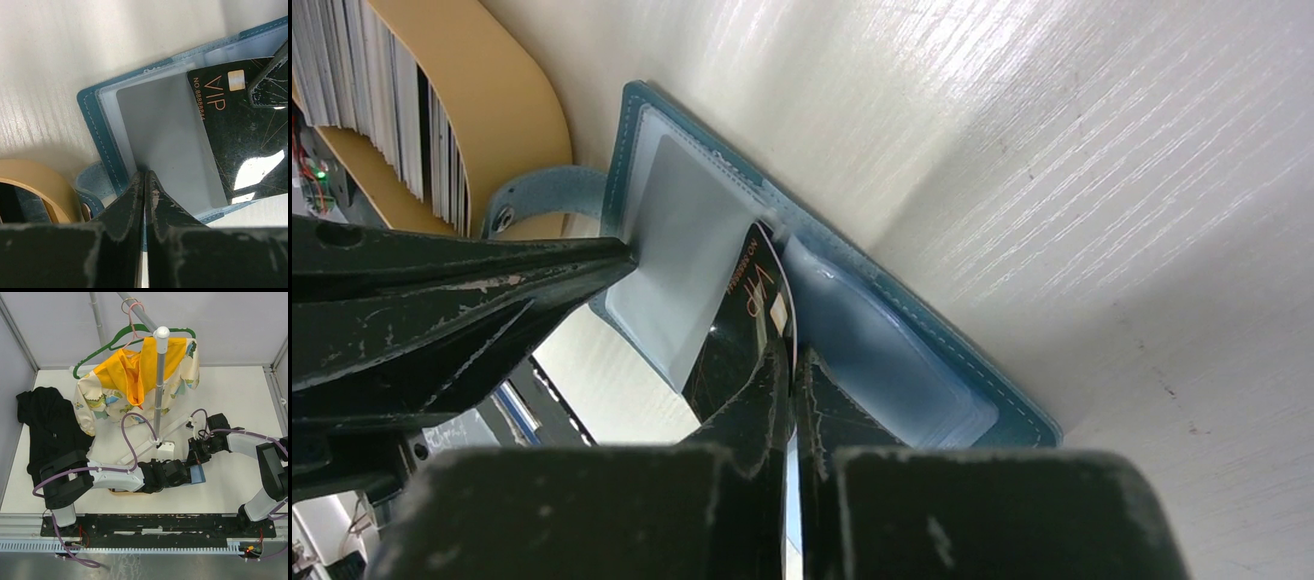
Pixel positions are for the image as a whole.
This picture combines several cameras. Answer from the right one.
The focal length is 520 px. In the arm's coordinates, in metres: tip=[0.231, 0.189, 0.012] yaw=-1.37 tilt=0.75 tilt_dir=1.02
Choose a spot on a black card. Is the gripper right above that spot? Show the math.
Black card: pixel (732, 344)
Going straight down, the gripper lands at: (815, 336)
Error right in the picture ≈ -0.026 m
Error up in the picture ≈ -0.007 m
Picture right, in the arm's axes = (cos(yaw), sin(yaw)) = (cos(-1.37), sin(-1.37)) = (0.199, -0.980)
Picture up, in the arm's axes = (-sin(yaw), cos(yaw)) = (0.980, 0.199)
Move = error right × picture right + error up × picture up = -0.026 × (0.199, -0.980) + (-0.007) × (0.980, 0.199) = (-0.012, 0.024) m
Goal = tip + move = (0.231, 0.189) + (-0.012, 0.024) = (0.219, 0.213) m
Length of the move = √((-0.012)² + 0.024²) = 0.027 m
Lined up (within 0.02 m)? 0.027 ≥ 0.02, so no
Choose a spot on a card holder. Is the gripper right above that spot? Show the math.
Card holder: pixel (920, 340)
Going straight down, the gripper lands at: (815, 336)
Error right in the picture ≈ 0.035 m
Error up in the picture ≈ 0.013 m
Picture right, in the arm's axes = (cos(yaw), sin(yaw)) = (cos(-1.37), sin(-1.37)) = (0.199, -0.980)
Picture up, in the arm's axes = (-sin(yaw), cos(yaw)) = (0.980, 0.199)
Move = error right × picture right + error up × picture up = 0.035 × (0.199, -0.980) + 0.013 × (0.980, 0.199) = (0.020, -0.032) m
Goal = tip + move = (0.231, 0.189) + (0.020, -0.032) = (0.251, 0.157) m
Length of the move = √(0.020² + (-0.032)²) = 0.038 m
Lined up (within 0.02 m)? 0.038 ≥ 0.02, so no
